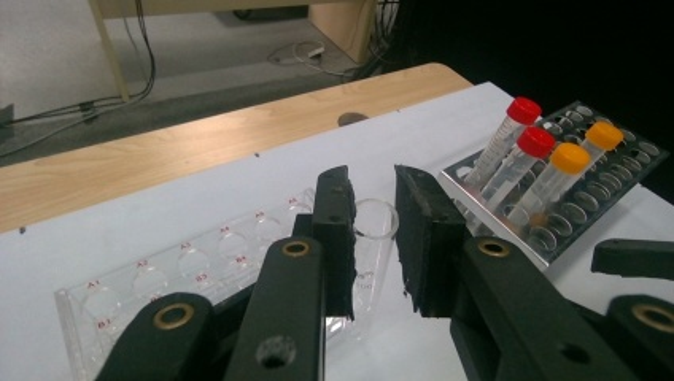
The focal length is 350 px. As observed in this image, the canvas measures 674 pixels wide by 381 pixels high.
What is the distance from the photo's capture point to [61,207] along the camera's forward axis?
0.310 metres

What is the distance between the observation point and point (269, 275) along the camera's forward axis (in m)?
0.066

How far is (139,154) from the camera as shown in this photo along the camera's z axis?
0.364 metres

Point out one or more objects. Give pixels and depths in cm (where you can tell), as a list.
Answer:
- clear rack (143, 278)
- clear uncapped tube (371, 238)
- metal rack (587, 197): 28.2 cm

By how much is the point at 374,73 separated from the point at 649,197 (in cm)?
138.7

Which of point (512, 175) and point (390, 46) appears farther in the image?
point (390, 46)

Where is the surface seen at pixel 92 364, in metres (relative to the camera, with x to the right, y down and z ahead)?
(-0.112, 0.080, 0.157)

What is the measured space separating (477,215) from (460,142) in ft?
0.623

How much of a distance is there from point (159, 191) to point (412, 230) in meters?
0.286

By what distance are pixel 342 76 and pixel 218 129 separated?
1.540 m

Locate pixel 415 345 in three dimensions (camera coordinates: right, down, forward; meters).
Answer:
(0.059, 0.115, 0.256)

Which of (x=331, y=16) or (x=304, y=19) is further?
(x=304, y=19)

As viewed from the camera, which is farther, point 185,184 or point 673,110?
point 673,110

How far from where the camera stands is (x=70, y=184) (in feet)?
1.071

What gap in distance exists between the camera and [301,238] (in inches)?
3.05

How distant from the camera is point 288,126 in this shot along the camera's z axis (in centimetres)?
43.4

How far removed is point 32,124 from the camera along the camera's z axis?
1.284m

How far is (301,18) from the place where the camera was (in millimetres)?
2279
